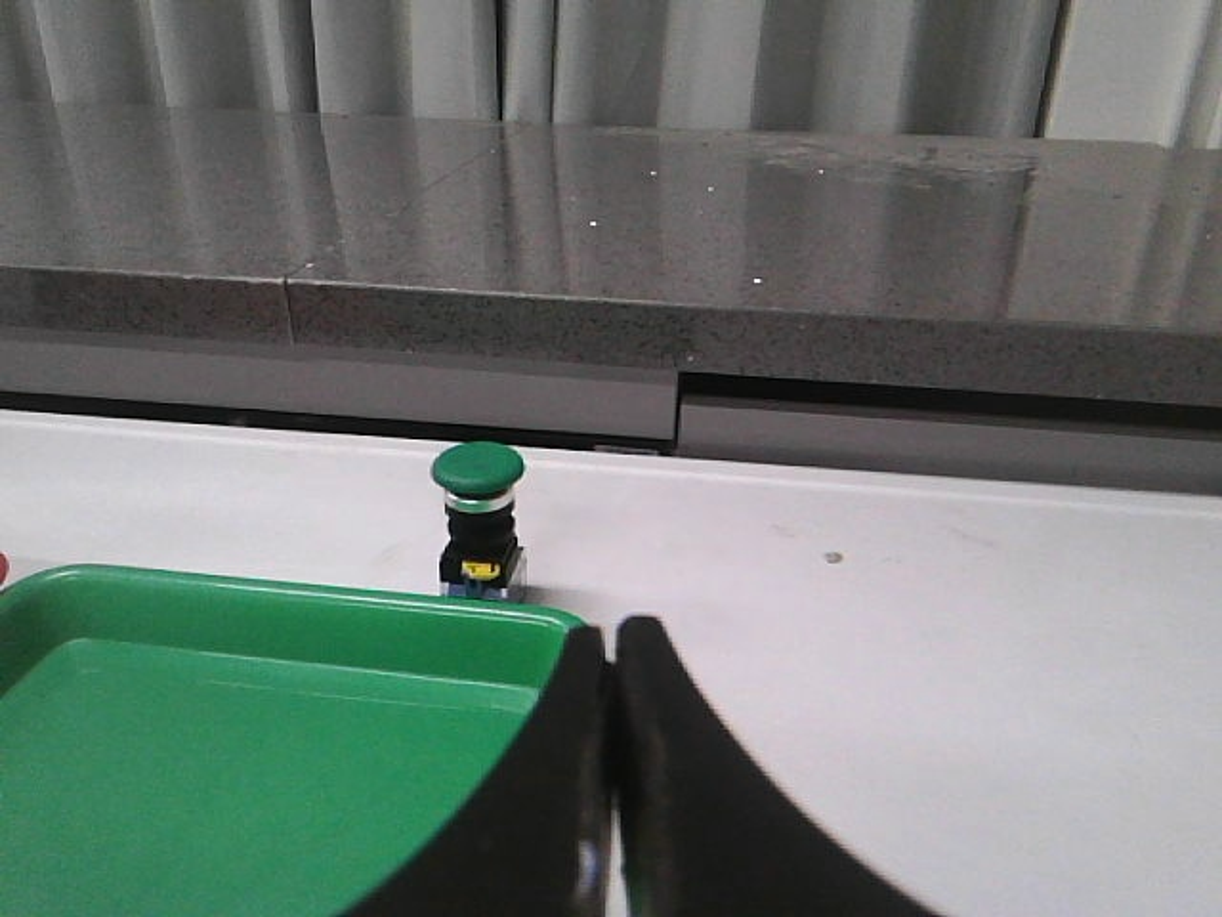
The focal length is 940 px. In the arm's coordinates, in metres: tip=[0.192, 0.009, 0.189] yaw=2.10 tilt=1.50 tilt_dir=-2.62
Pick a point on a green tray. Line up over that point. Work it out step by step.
Green tray: at (226, 746)
Spot straight below the gripper: below the picture
Error right in the picture ≈ -0.139 m
Error up in the picture ≈ 0.178 m
Picture right, in the arm's axes = (cos(yaw), sin(yaw)) = (cos(2.10), sin(2.10)) = (-0.505, 0.863)
Picture up, in the arm's axes = (-sin(yaw), cos(yaw)) = (-0.863, -0.505)
Move = error right * picture right + error up * picture up = -0.139 * (-0.505, 0.863) + 0.178 * (-0.863, -0.505) = (-0.083, -0.210) m
Goal = tip + move = (0.192, 0.009) + (-0.083, -0.210) = (0.109, -0.201) m
Distance to move = sqrt((-0.083)^2 + (-0.210)^2) = 0.226 m
Lined up before moving (within 0.02 m)? 0.226 >= 0.02, so no
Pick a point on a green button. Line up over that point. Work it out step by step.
Green button: at (472, 469)
Spot straight below the gripper: below the picture
Error right in the picture ≈ -0.056 m
Error up in the picture ≈ 0.253 m
Picture right, in the arm's axes = (cos(yaw), sin(yaw)) = (cos(2.10), sin(2.10)) = (-0.505, 0.863)
Picture up, in the arm's axes = (-sin(yaw), cos(yaw)) = (-0.863, -0.505)
Move = error right * picture right + error up * picture up = -0.056 * (-0.505, 0.863) + 0.253 * (-0.863, -0.505) = (-0.190, -0.176) m
Goal = tip + move = (0.192, 0.009) + (-0.190, -0.176) = (0.002, -0.167) m
Distance to move = sqrt((-0.190)^2 + (-0.176)^2) = 0.259 m
Lined up before moving (within 0.02 m)? 0.259 >= 0.02, so no
